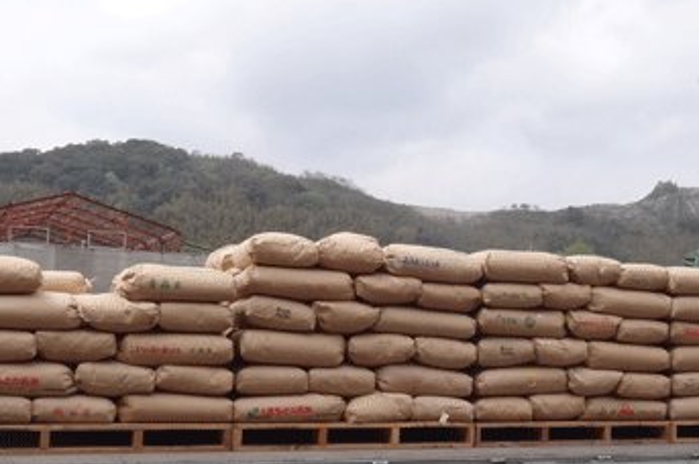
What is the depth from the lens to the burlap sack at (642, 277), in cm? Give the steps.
Edge pixels: (620, 274), (669, 279)
Real size parallel to the image plane ≈ 31.4 cm
Size in pixels = √((669 - 620)² + (279 - 274)²) = 49 px
Focal length ≈ 930 px
Depth = focal length · real size / size in pixels = 930 · 31.4 / 49 = 596.0 cm
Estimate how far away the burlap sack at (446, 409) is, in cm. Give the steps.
Edge pixels: (412, 408), (474, 412)
Real size parallel to the image plane ≈ 35.1 cm
Size in pixels = √((474 - 412)² + (412 - 408)²) = 62 px
Depth = focal length · real size / size in pixels = 930 · 35.1 / 62 = 526.5 cm
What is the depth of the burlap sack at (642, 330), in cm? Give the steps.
Edge pixels: (616, 330), (669, 334)
Real size parallel to the image plane ≈ 33.3 cm
Size in pixels = √((669 - 616)² + (334 - 330)²) = 53 px
Depth = focal length · real size / size in pixels = 930 · 33.3 / 53 = 584.3 cm
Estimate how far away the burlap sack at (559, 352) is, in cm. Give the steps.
Edge pixels: (533, 352), (588, 352)
Real size parallel to the image plane ≈ 32.9 cm
Size in pixels = 588 - 533 = 55 px
Depth = focal length · real size / size in pixels = 930 · 32.9 / 55 = 556.3 cm
